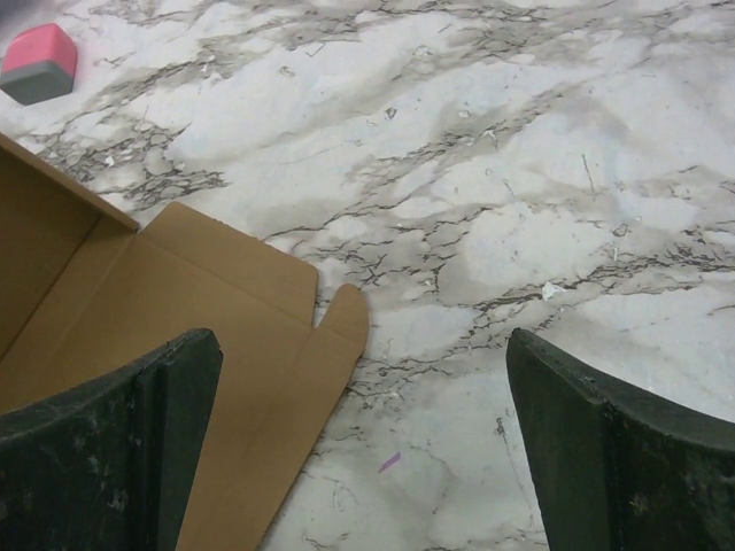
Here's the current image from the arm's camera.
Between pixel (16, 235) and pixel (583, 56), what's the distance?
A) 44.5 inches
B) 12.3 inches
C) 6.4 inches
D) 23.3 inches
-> B) 12.3 inches
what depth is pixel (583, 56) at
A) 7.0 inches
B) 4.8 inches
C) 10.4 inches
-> C) 10.4 inches
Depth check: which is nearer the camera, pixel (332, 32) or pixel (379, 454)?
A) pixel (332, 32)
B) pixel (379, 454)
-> B) pixel (379, 454)
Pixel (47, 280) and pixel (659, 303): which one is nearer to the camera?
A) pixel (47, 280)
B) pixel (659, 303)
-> B) pixel (659, 303)
